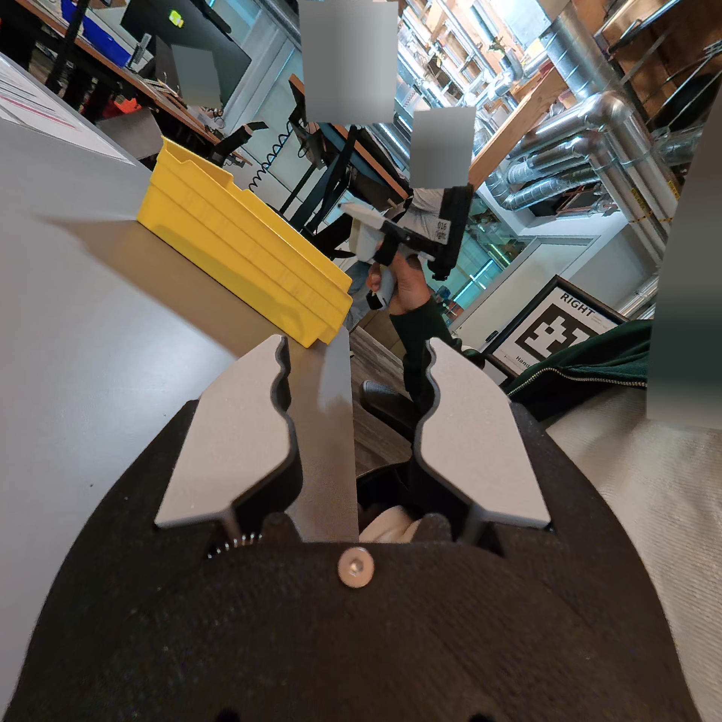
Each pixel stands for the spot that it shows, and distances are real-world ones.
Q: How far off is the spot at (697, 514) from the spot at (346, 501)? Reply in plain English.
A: I'd say 22.0 centimeters.
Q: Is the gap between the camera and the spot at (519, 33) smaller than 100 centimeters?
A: No
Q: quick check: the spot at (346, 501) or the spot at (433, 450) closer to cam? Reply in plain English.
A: That's the spot at (433, 450).
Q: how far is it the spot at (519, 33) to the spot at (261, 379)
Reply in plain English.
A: Just about 314.1 centimeters.
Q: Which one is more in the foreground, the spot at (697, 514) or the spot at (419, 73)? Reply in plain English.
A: That's the spot at (697, 514).
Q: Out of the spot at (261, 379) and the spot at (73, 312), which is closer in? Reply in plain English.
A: Going with the spot at (261, 379).
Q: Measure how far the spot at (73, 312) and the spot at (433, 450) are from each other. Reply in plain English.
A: About 25.3 centimeters, straight-line.
